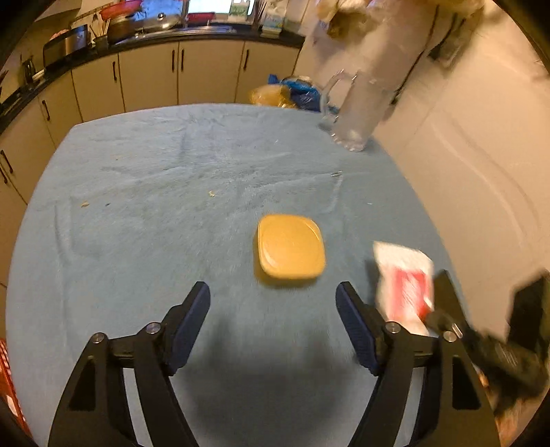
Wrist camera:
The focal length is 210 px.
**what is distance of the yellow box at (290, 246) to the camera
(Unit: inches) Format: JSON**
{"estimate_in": 7.6}

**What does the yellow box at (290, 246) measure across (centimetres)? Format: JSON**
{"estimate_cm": 6.7}

